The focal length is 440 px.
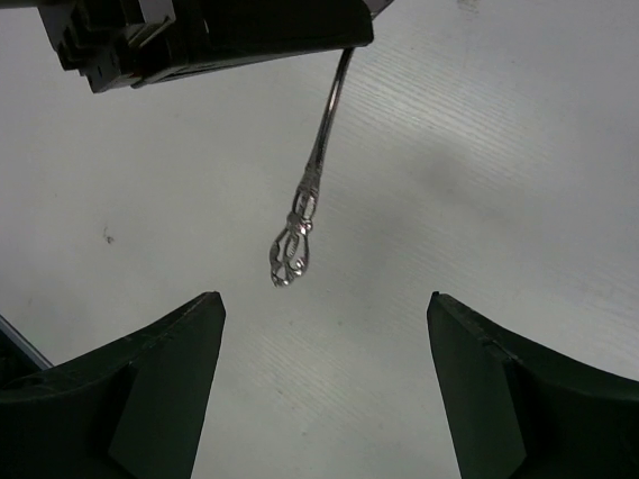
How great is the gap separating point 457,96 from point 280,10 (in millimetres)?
201

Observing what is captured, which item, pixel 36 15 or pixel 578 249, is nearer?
pixel 578 249

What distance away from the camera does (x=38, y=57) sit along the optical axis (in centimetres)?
45.4

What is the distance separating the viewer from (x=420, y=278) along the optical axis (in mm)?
306

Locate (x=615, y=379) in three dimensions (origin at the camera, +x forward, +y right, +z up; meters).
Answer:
(0.075, 0.051, -0.024)

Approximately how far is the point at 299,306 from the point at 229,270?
0.067 meters

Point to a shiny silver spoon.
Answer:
[318,159]

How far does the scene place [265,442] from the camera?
33.9 cm

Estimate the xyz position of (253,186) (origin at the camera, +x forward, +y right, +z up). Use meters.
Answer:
(0.356, -0.053, 0.043)

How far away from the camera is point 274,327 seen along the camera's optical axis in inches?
13.49

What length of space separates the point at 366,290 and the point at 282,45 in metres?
0.210

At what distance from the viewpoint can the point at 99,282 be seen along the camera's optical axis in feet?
1.335

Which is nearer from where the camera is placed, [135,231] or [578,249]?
[578,249]

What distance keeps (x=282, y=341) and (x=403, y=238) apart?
0.121 metres

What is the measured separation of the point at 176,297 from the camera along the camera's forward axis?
376 mm

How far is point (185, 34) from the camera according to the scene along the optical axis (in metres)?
0.108

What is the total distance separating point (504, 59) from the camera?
29.6 cm

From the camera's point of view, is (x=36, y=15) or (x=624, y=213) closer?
(x=624, y=213)
